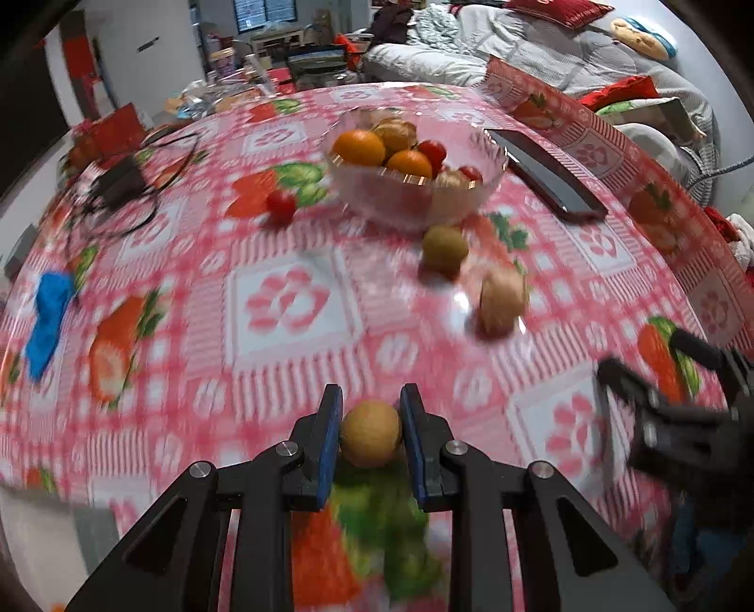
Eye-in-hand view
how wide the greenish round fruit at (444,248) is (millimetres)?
~26 millimetres

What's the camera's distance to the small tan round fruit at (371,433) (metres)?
~0.093 metres

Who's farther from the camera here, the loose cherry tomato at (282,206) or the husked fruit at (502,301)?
the loose cherry tomato

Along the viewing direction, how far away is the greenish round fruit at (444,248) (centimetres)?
~15.0 centimetres

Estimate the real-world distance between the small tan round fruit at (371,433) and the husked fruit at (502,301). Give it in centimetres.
~9.0 centimetres

